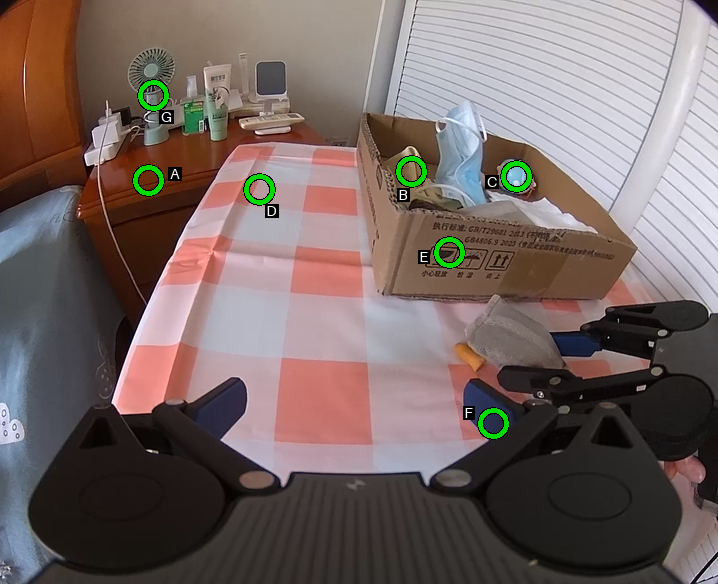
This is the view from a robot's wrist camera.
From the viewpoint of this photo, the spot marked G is 490mm away.
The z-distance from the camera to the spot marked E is 221mm.
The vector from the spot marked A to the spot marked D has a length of 268mm.
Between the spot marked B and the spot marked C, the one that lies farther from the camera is the spot marked C.
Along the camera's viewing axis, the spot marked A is 446mm out.
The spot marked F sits 106mm from the camera.
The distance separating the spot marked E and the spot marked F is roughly 139mm.
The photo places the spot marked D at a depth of 340mm.
